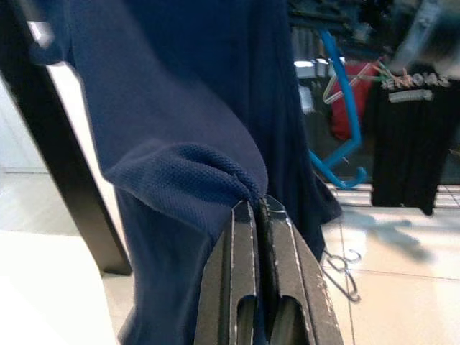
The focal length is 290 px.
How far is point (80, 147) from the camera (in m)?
0.905
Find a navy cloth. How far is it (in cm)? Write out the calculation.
Pixel: (189, 82)
Edges: (103, 174), (303, 121)
Size in pixels = √((303 − 103)² + (174 − 121)²) = 207 px
Physical size ≈ 10.1 cm
Depth = focal length × physical size ÷ size in pixels = 290 × 10.1 ÷ 207 = 14.1 cm
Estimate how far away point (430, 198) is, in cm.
104.2
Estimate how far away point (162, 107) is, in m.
0.139
